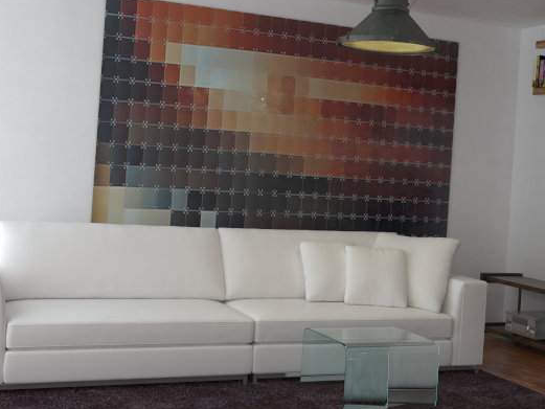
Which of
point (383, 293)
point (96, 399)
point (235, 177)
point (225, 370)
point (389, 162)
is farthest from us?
point (389, 162)

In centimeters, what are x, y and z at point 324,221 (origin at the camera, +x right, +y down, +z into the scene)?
(39, 12, 693)

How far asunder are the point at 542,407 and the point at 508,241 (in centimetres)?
268

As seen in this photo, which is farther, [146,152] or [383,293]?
[146,152]

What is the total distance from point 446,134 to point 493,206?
2.45 feet

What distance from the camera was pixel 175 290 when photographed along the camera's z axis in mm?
5628

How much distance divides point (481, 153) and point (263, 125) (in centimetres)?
190

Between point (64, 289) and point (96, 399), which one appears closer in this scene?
point (96, 399)

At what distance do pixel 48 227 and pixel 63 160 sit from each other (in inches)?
32.3

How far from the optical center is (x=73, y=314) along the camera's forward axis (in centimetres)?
498

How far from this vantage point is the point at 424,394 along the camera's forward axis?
4911 millimetres

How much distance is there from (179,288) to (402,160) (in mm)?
2309

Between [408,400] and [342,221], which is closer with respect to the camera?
[408,400]

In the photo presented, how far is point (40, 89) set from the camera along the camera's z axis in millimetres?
6163

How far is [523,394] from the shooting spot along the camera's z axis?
17.4 ft

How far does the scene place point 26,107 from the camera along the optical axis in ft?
20.1

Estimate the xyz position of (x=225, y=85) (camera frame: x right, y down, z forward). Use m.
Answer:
(-0.33, -0.84, 6.59)

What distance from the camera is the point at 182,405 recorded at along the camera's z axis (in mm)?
4743

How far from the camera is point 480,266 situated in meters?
7.46

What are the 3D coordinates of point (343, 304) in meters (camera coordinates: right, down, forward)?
(0.44, 0.62, 5.77)

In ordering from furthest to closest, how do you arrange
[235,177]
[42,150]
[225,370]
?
[235,177] → [42,150] → [225,370]

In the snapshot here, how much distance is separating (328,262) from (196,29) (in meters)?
1.91

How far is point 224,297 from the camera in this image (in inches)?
227
